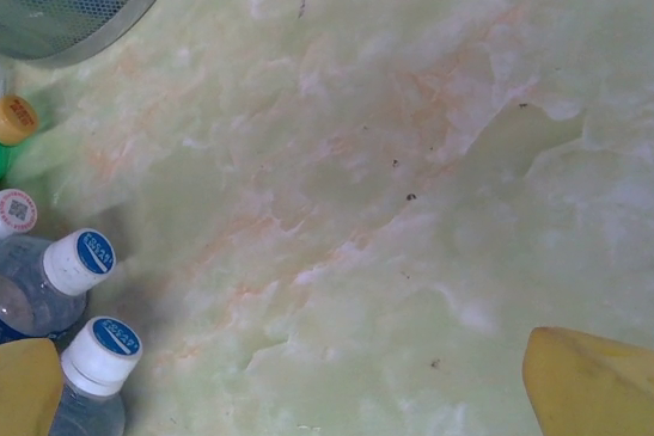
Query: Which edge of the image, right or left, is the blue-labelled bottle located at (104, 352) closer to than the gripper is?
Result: left
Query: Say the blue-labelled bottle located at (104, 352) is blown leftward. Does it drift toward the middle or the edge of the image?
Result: the edge
